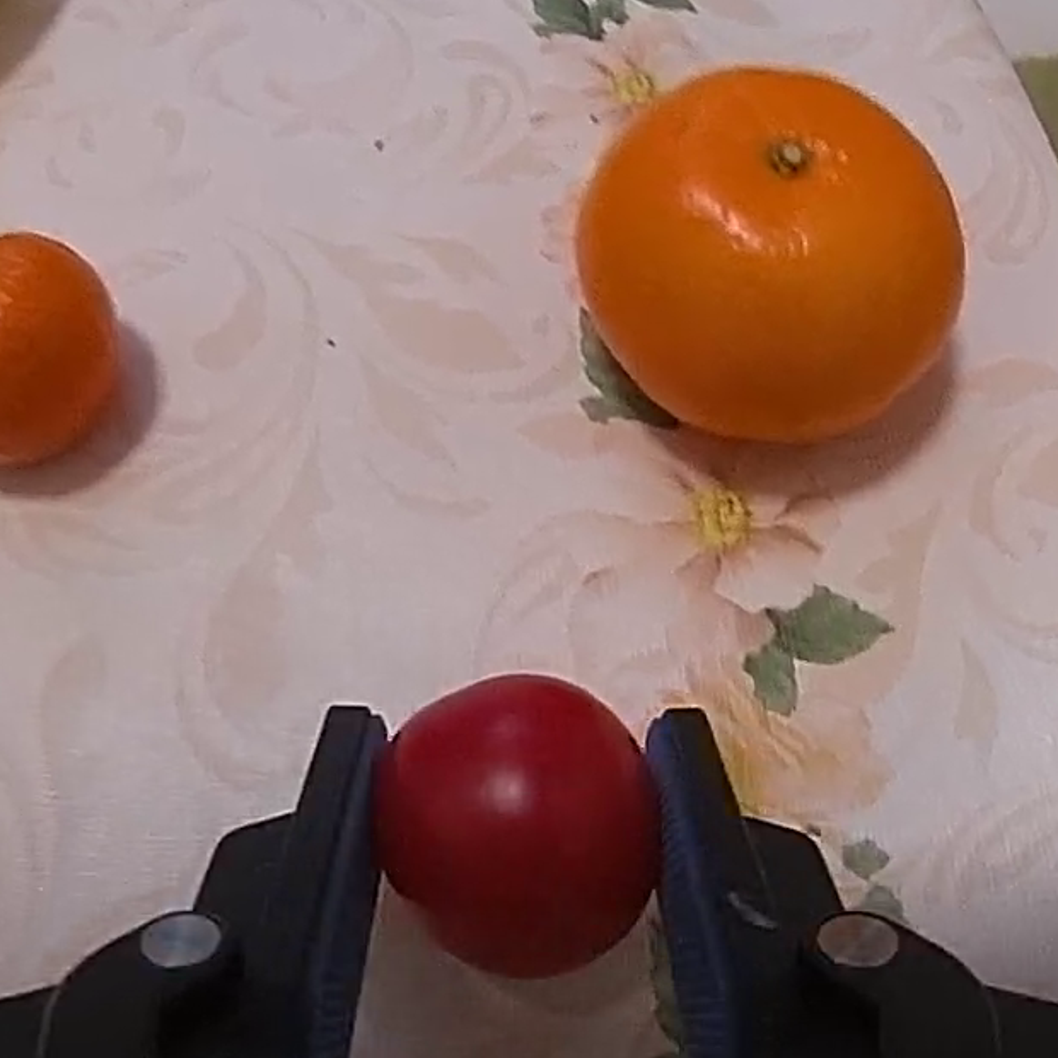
Question: Should the operator aim the camera further right or left to frame the smaller mandarin near (x=9, y=347) in the middle?
(1) right
(2) left
Answer: (2)

Question: One person says the large orange near (x=768, y=258) is left of the smaller mandarin near (x=9, y=347) in the camera view; another says right. Which word did the mistaken person use: left or right?
(1) right
(2) left
Answer: (2)

Question: If the large orange near (x=768, y=258) rolls and bumps the small red tomato near (x=517, y=826), does the small red tomato near (x=517, y=826) get pushed right or left as the camera sees it?
(1) right
(2) left
Answer: (2)

Question: Suppose one were moved onto the camera's line of sight to the other, both keeping their distances. Which of the smaller mandarin near (x=9, y=347) or the small red tomato near (x=517, y=826) would be blocked?
(1) the small red tomato
(2) the smaller mandarin
Answer: (2)

